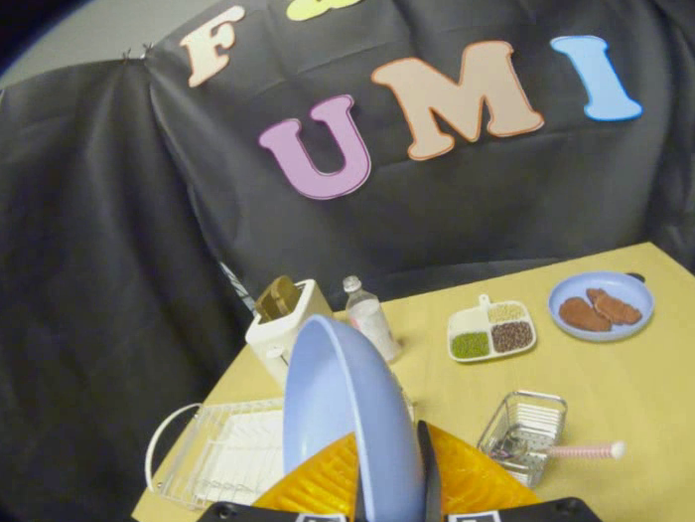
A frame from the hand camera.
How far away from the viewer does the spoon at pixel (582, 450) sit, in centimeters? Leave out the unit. 16.1
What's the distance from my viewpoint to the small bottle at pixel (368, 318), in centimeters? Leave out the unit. 56.5
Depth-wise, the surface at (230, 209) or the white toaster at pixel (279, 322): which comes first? white toaster at pixel (279, 322)
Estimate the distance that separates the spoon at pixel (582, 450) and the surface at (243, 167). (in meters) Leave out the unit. 1.106
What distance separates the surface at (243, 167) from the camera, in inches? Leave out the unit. 38.8
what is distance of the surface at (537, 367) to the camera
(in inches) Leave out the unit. 16.6
